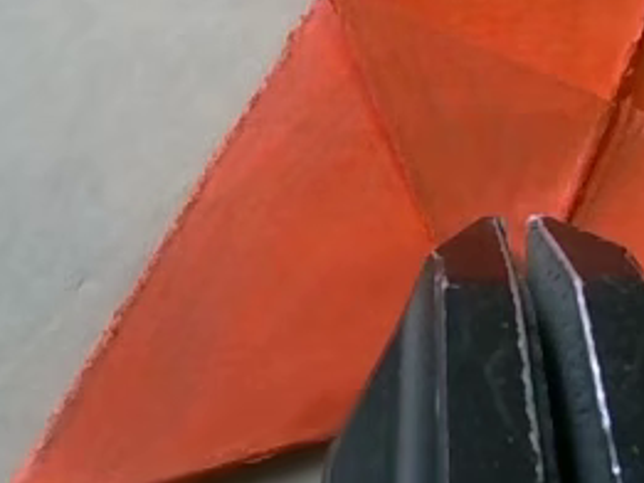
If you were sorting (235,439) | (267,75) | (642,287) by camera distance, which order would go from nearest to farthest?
(642,287) < (235,439) < (267,75)

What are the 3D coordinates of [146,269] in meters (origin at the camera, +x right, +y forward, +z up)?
(-0.018, 0.105, -0.003)

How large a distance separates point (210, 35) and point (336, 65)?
0.02m

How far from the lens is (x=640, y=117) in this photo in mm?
116

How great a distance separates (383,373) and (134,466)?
1.28 inches

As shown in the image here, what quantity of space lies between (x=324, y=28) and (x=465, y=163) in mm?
25

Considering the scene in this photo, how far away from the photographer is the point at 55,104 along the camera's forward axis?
11.5 centimetres

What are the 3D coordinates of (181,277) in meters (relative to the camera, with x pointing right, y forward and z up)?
(-0.014, 0.104, -0.004)

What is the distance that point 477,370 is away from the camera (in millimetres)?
68

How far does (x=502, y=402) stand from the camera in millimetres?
66

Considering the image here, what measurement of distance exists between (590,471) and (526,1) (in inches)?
2.92

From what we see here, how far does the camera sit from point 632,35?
0.12 m

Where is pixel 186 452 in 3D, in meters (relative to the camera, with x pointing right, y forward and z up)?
(-0.012, 0.095, -0.020)

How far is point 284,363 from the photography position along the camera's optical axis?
0.323ft

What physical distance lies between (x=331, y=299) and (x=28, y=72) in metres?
0.05

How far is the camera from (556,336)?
74mm

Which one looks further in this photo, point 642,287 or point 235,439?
point 235,439

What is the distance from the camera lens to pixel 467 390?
67mm

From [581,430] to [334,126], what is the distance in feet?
0.18

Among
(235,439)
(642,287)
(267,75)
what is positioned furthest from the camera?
(267,75)

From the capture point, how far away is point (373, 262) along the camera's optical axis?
10.4 centimetres
